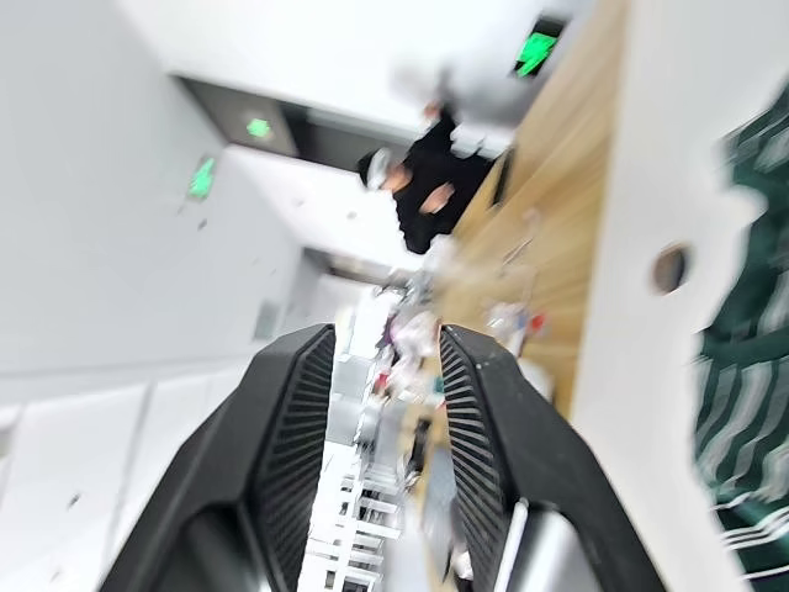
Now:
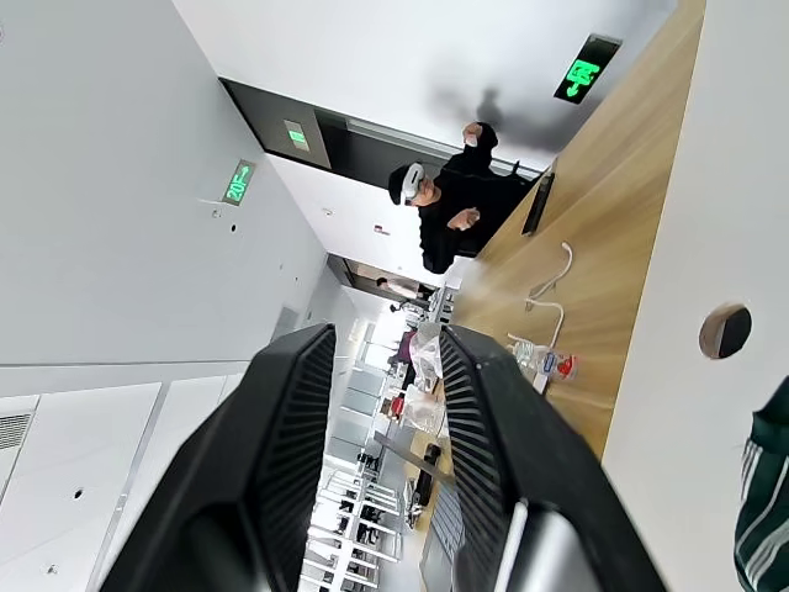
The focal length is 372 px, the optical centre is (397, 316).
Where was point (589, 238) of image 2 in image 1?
[551, 203]
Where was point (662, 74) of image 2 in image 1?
[607, 39]
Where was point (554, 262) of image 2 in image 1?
[520, 229]
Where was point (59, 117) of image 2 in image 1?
[13, 123]
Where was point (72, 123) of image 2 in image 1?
[26, 128]
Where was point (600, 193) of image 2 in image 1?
[558, 158]
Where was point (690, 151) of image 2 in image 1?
[633, 110]
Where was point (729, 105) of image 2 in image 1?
[664, 63]
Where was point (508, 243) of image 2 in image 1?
[479, 217]
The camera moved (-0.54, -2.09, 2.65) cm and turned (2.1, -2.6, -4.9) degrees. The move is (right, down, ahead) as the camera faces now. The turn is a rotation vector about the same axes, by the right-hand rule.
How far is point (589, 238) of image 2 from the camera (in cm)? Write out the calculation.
Match in image 1: (551, 203)
Lens distortion: small
Corrected for the turn = (551, 203) rotated by (-2.1, 2.6, 4.9) degrees = (578, 230)
Parallax in x = 578 − 589 = -11 px
Pixels from centre = 578 − 397 = 181 px
Depth = (focal length × move right − pixels from centre × move ahead) ÷ parallax = (372 × (-0.54) − 181 × 2.65) ÷ (-11) = (-200.88 − 479.65) ÷ (-11) = -680.53 ÷ (-11) = 61.9 cm
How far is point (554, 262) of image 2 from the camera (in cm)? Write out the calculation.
Match in image 1: (520, 229)
Lens distortion: small
Corrected for the turn = (520, 229) rotated by (-2.1, 2.6, 4.9) degrees = (545, 254)
Parallax in x = 545 − 554 = -9 px, too small to triangulate
Depth by eye ≈ 74.8 cm
